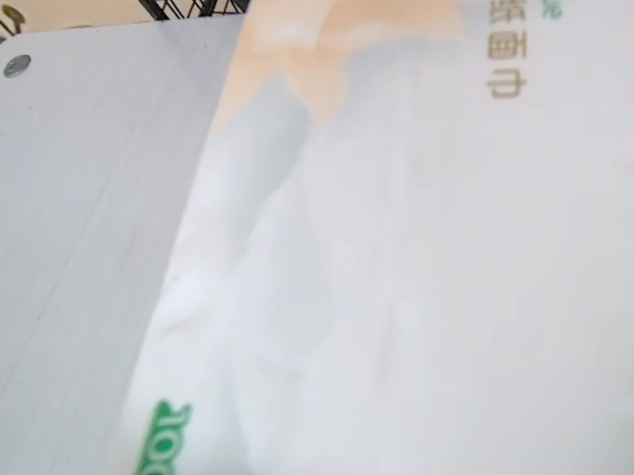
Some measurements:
How much distance separates the camera from the point at (527, 167)? Use a full sentence. The distance between the camera and the point at (527, 167) comes out to 8.0 cm.
distance from camera to the point at (502, 431)? Use a full sentence. From the viewpoint of this photo, the point at (502, 431) is 6.3 cm away.
Checking: how far is the point at (7, 53) from my camera right now? Use a full sentence. Looking through the camera, the point at (7, 53) is about 27.1 cm away.
